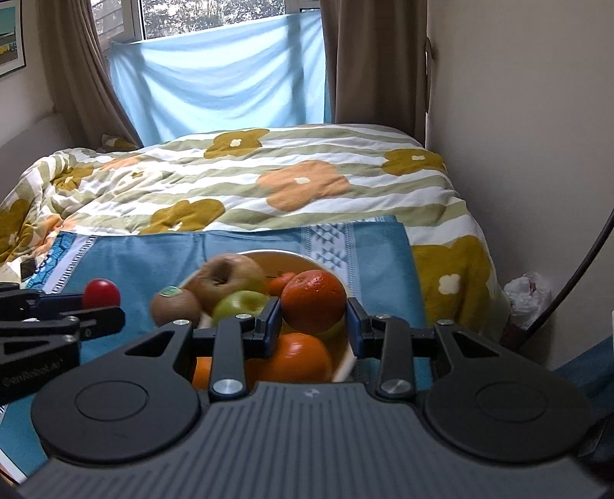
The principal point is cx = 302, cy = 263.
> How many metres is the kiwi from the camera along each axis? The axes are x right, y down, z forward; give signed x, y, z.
(-0.122, 0.063, 0.233)
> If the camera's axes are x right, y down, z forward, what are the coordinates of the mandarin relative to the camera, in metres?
(0.001, 0.029, 0.126)
